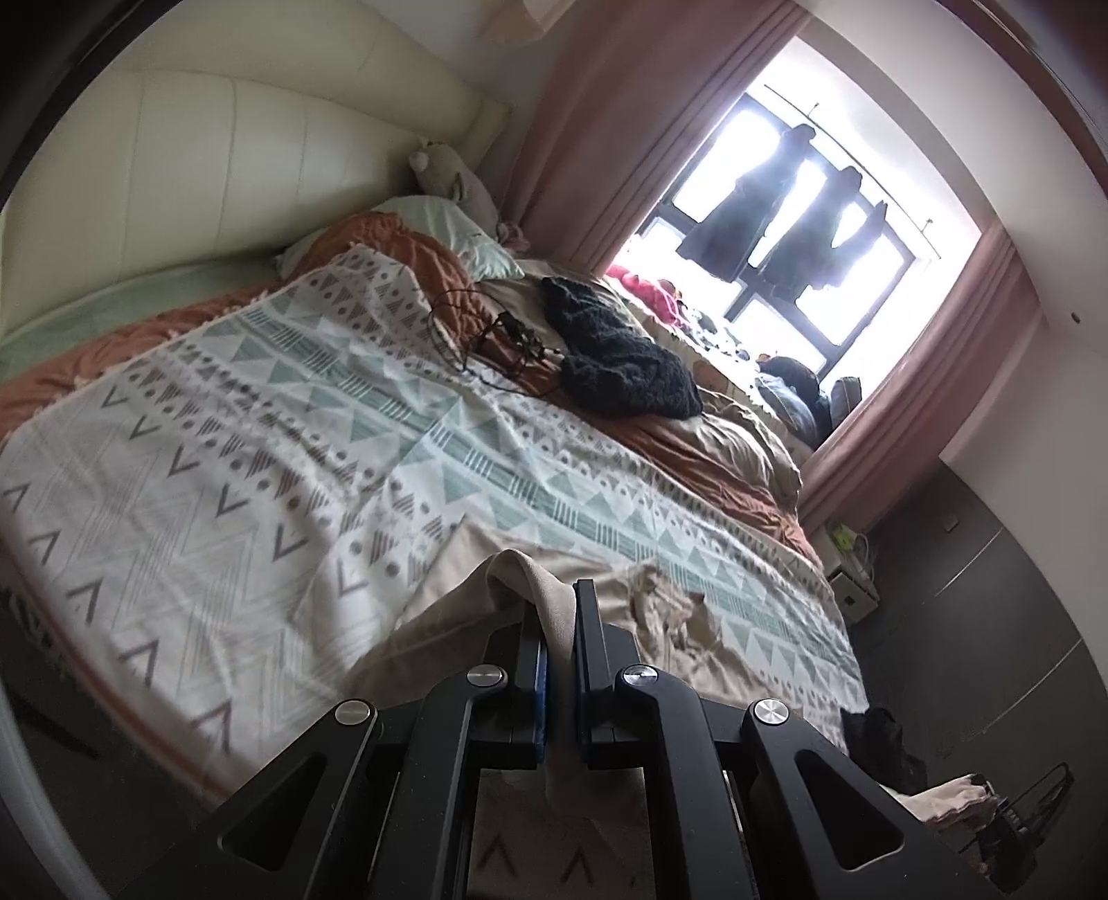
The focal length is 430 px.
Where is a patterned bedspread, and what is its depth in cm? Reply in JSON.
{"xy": [221, 520], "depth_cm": 32.8}
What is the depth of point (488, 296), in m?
1.03
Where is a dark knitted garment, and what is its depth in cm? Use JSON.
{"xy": [617, 373], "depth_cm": 99.9}
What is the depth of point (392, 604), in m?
0.39
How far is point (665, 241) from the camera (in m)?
2.22
